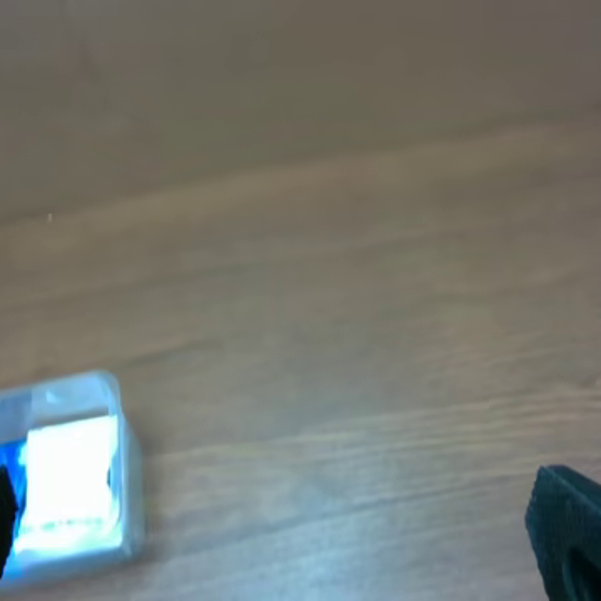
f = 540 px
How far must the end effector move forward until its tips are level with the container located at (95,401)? approximately 312 millimetres
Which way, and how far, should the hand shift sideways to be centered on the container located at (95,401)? left: 146 millimetres
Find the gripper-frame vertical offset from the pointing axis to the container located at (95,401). down: 202 millimetres
